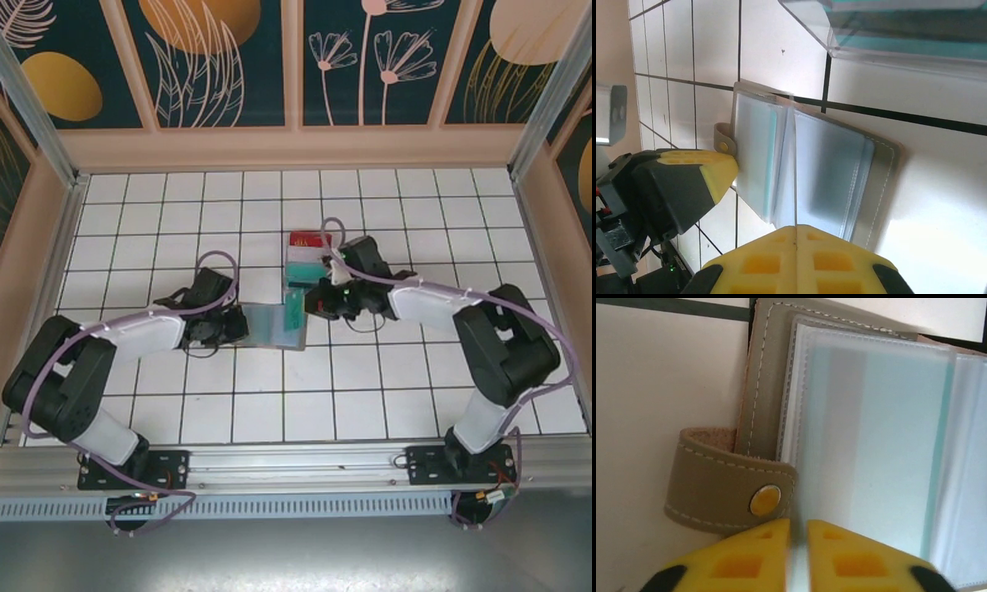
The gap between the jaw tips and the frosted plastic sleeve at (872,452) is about 3.5 centimetres.
